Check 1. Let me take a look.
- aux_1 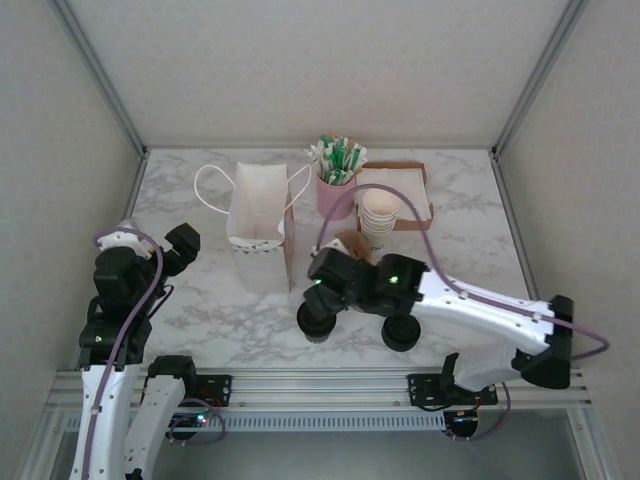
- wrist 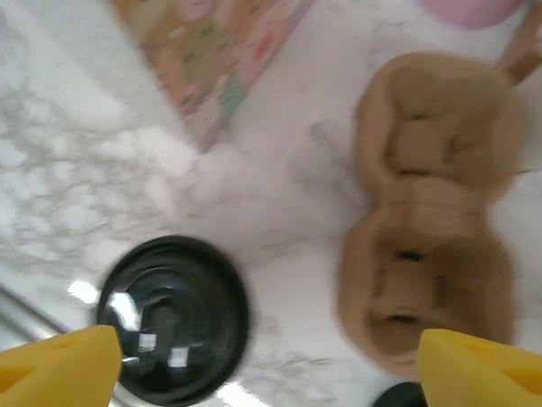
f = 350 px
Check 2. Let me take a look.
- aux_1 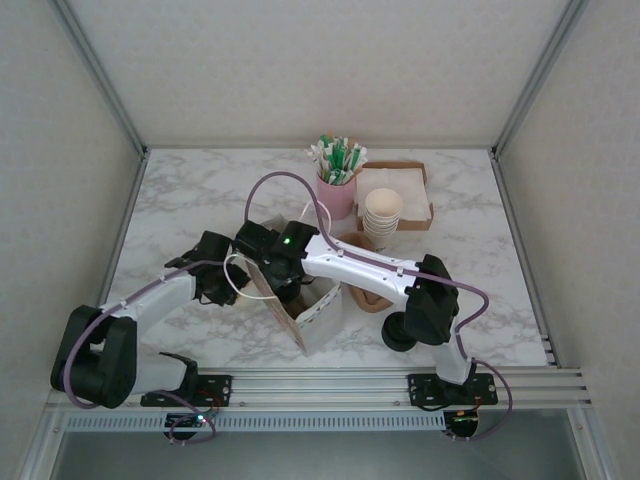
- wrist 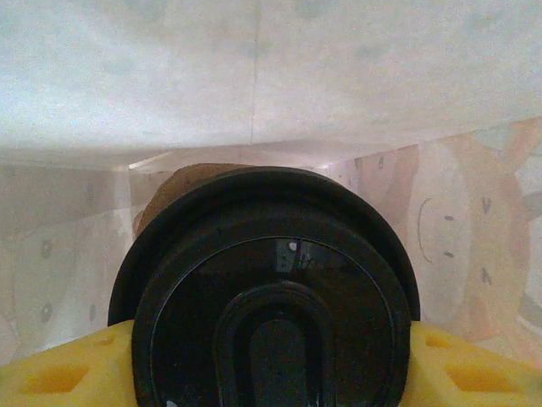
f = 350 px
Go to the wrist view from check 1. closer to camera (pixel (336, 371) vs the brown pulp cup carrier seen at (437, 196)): The brown pulp cup carrier seen at (437, 196)
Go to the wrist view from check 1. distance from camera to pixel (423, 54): 0.246 metres
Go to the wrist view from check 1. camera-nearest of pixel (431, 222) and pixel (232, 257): Pixel (431, 222)
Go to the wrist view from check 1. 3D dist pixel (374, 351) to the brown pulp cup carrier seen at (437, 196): 0.105 metres
